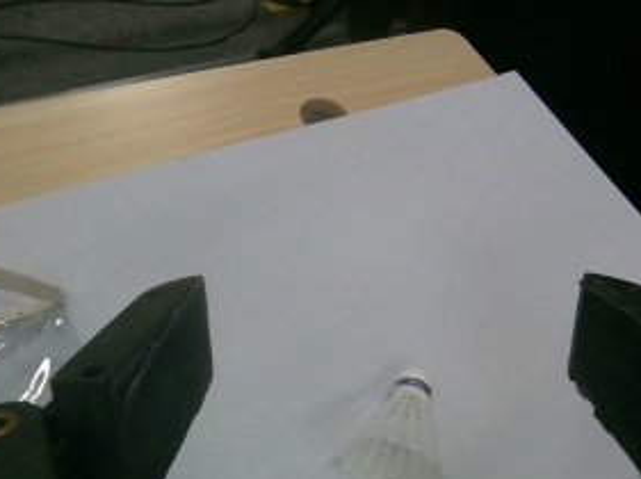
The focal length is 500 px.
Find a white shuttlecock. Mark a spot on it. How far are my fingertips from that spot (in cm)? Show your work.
Where the fingertips would meet: at (385, 306), depth ≈ 11.4 cm
White shuttlecock: at (398, 445), depth ≈ 32.6 cm
Ahead = object depth − fingertip depth = 32.6 − 11.4 = 21.2 cm
Right of the fingertips ≈ 2.7 cm
Down from the fingertips ≈ 10.6 cm
Straight-line distance = √(ahead² + right² + down²) = √(21.2² + 2.7² + 10.6²) = 23.9 cm
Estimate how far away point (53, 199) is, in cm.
33.5
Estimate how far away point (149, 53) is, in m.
1.313
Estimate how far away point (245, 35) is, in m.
1.457
